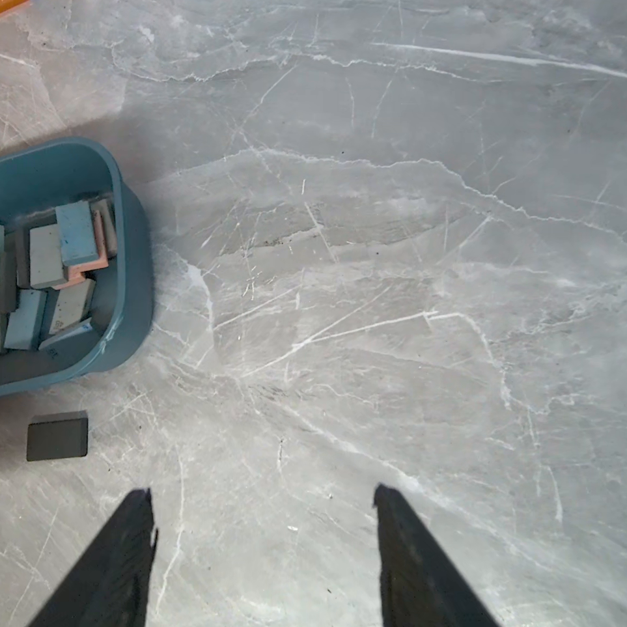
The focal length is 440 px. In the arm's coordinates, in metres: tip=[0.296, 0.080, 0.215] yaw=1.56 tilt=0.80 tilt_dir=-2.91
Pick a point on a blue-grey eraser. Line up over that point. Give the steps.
Blue-grey eraser: pixel (75, 226)
Going straight down, the gripper lands at: (342, 446)
Gap right in the image ≈ -0.190 m
Gap up in the image ≈ 0.143 m
Image right, in the arm's axes = (cos(yaw), sin(yaw)) = (cos(1.56), sin(1.56)) = (0.011, 1.000)
Image up, in the arm's axes = (-sin(yaw), cos(yaw)) = (-1.000, 0.011)
Move = gap right · image right + gap up · image up = -0.190 · (0.011, 1.000) + 0.143 · (-1.000, 0.011) = (-0.145, -0.188) m
New position = tip + move = (0.296, 0.080) + (-0.145, -0.188) = (0.151, -0.108) m
Length of the move = √((-0.145)² + (-0.188)²) = 0.237 m
Lined up before moving (within 0.02 m)? 0.237 ≥ 0.02, so no
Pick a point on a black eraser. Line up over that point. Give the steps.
Black eraser: pixel (58, 431)
Going straight down, the gripper lands at: (342, 446)
Gap right in the image ≈ -0.205 m
Gap up in the image ≈ 0.005 m
Image right, in the arm's axes = (cos(yaw), sin(yaw)) = (cos(1.56), sin(1.56)) = (0.011, 1.000)
Image up, in the arm's axes = (-sin(yaw), cos(yaw)) = (-1.000, 0.011)
Move = gap right · image right + gap up · image up = -0.205 · (0.011, 1.000) + 0.005 · (-1.000, 0.011) = (-0.007, -0.205) m
New position = tip + move = (0.296, 0.080) + (-0.007, -0.205) = (0.289, -0.125) m
Length of the move = √((-0.007)² + (-0.205)²) = 0.205 m
Lined up before moving (within 0.02 m)? 0.205 ≥ 0.02, so no
